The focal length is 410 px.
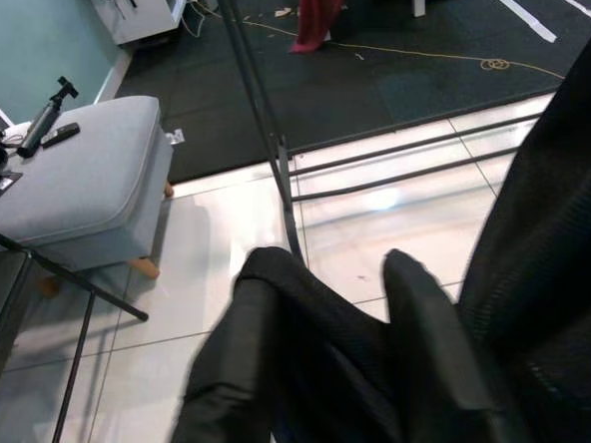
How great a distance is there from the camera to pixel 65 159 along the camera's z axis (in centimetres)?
99.1

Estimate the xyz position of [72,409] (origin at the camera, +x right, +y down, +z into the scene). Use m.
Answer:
(-0.508, 0.429, 0.930)

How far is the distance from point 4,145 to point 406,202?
105.5 cm

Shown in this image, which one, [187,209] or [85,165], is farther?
[187,209]

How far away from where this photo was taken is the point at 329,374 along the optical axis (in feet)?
0.291

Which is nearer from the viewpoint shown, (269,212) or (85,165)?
(85,165)

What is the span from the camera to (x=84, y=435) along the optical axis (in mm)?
887

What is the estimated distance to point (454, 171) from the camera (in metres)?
1.131

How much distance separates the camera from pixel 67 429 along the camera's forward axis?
0.904 metres

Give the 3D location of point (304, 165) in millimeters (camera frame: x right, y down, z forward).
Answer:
(31, -179, 1285)

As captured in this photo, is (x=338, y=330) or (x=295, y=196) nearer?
(x=338, y=330)

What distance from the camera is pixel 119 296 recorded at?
110.5cm

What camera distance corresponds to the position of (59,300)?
1133 millimetres

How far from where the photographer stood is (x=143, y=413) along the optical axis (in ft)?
2.911

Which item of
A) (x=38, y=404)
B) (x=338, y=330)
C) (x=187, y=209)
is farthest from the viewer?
(x=187, y=209)

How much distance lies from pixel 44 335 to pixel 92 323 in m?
0.133

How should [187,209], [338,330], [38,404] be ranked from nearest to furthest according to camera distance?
[338,330]
[38,404]
[187,209]

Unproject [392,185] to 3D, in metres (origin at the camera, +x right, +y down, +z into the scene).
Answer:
(0.278, -0.103, 1.147)

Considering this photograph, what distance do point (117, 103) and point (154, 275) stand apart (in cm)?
49.2

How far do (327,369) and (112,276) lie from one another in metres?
1.197

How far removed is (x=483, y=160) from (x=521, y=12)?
876 mm

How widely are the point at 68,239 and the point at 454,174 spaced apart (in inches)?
38.89

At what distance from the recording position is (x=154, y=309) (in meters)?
1.053
